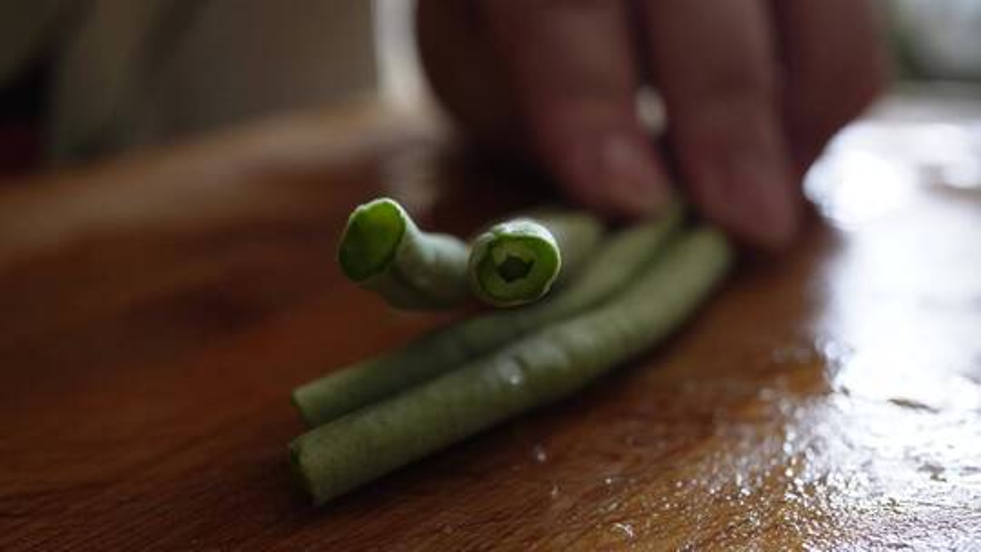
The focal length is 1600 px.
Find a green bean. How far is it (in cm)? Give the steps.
Pixel: (511, 374)
Edge pixels: (304, 480), (729, 258)
Span in the image = √((729 − 304)² + (480 − 258)²) = 479 px
Physical span ≈ 5.8 cm
Distance = focal length × physical span / span in the image = 1600 × 5.8 / 479 = 19.4 cm
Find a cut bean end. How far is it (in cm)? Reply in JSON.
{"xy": [371, 238], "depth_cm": 17.1}
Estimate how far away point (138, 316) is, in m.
0.240
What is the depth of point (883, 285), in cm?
24.1
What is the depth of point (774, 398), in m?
0.205
